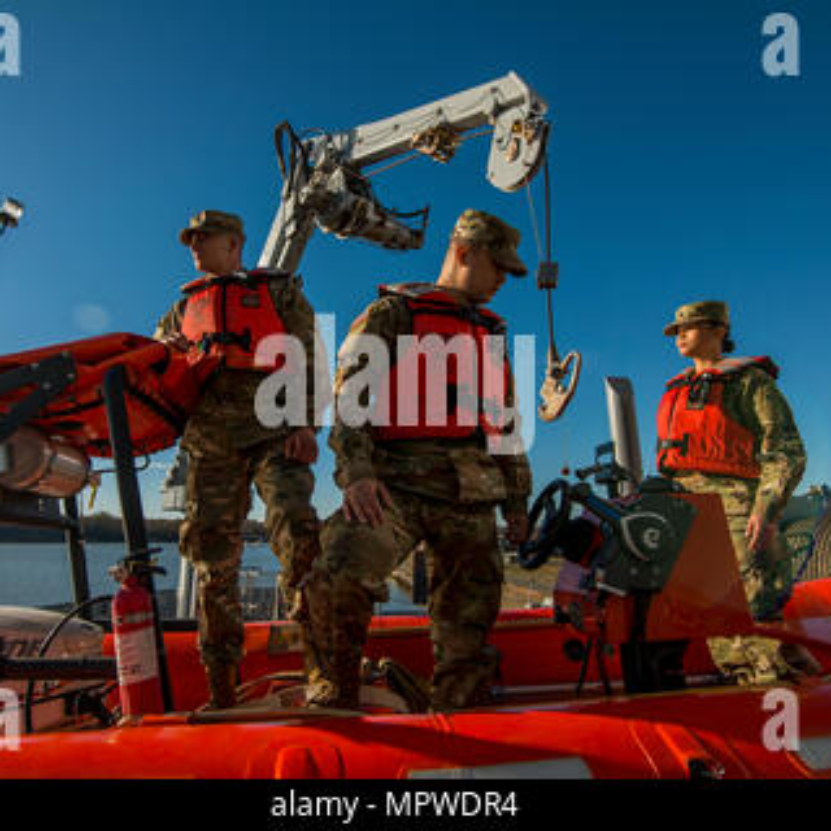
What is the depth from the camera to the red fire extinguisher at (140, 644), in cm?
184.1
